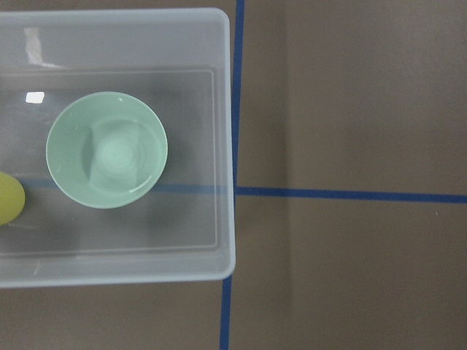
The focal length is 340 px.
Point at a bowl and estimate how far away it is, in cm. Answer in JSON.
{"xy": [106, 149], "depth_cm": 37.9}
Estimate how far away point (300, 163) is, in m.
0.390
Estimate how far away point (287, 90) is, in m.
0.398
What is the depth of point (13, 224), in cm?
37.0
